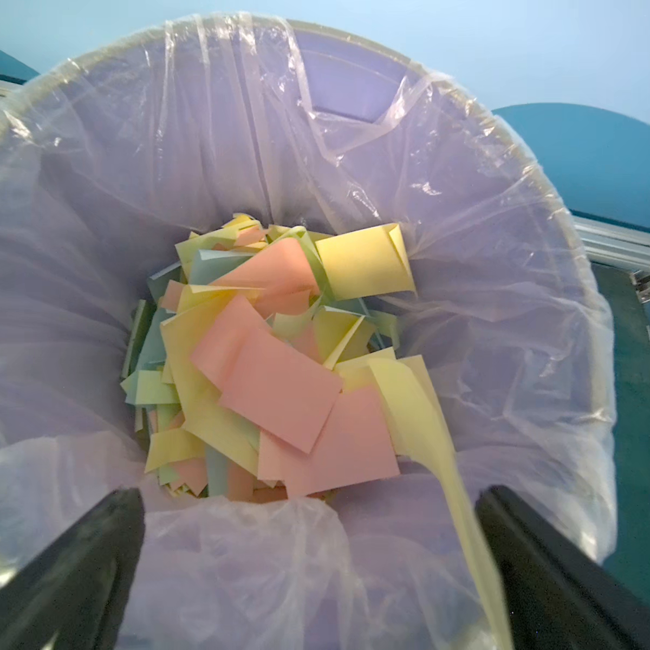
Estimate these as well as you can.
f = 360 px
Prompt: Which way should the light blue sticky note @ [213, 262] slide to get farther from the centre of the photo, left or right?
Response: left

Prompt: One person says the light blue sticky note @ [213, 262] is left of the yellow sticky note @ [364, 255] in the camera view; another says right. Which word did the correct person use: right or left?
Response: left

